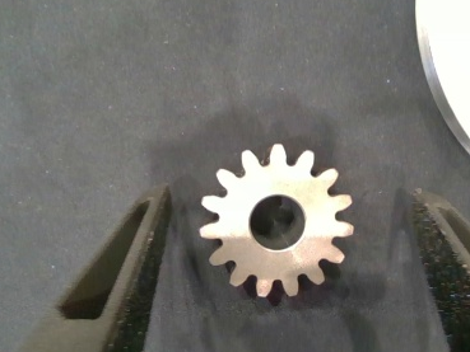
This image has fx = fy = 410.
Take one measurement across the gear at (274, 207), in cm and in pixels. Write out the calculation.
Real size ≈ 3.8 cm
Edge pixels: (272, 146), (278, 280)
Apparent size = sqrt((278 - 272)^2 + (280 - 146)^2) = 134 px
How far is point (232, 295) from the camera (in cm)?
14.0
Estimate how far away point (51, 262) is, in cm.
13.3
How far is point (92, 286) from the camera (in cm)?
8.7
